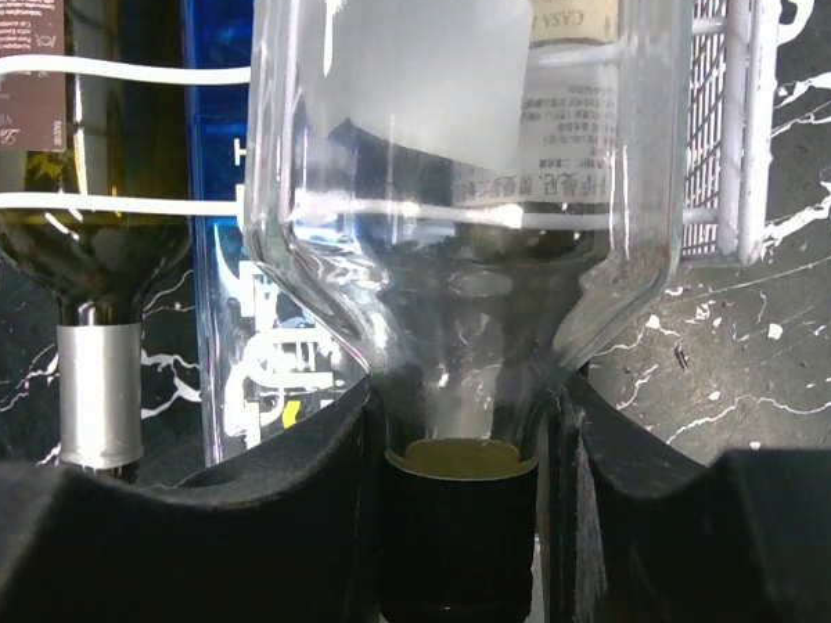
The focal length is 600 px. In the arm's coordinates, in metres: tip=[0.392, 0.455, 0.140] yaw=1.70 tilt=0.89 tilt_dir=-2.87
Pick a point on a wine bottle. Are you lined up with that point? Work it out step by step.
Wine bottle: pixel (79, 134)
Going straight down, the gripper lands at: (474, 367)
Offset right in the image ≈ -0.148 m
Offset up in the image ≈ 0.076 m
Image right, in the arm's axes = (cos(yaw), sin(yaw)) = (cos(1.70), sin(1.70)) = (-0.129, 0.992)
Image up, in the arm's axes = (-sin(yaw), cos(yaw)) = (-0.992, -0.129)
Move = offset right * image right + offset up * image up = -0.148 * (-0.129, 0.992) + 0.076 * (-0.992, -0.129) = (-0.056, -0.157) m
Goal = tip + move = (0.392, 0.455) + (-0.056, -0.157) = (0.336, 0.298) m
Distance to move = sqrt((-0.056)^2 + (-0.157)^2) = 0.167 m
Lined up (within 0.02 m)? 0.167 >= 0.02, so no
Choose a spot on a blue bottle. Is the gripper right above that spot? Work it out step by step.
Blue bottle: pixel (279, 370)
Going straight down, the gripper lands at: (474, 367)
Offset right in the image ≈ -0.075 m
Offset up in the image ≈ -0.006 m
Image right, in the arm's axes = (cos(yaw), sin(yaw)) = (cos(1.70), sin(1.70)) = (-0.129, 0.992)
Image up, in the arm's axes = (-sin(yaw), cos(yaw)) = (-0.992, -0.129)
Move = offset right * image right + offset up * image up = -0.075 * (-0.129, 0.992) + (-0.006) * (-0.992, -0.129) = (0.016, -0.074) m
Goal = tip + move = (0.392, 0.455) + (0.016, -0.074) = (0.408, 0.381) m
Distance to move = sqrt(0.016^2 + (-0.074)^2) = 0.076 m
Lined up (within 0.02 m)? 0.076 >= 0.02, so no
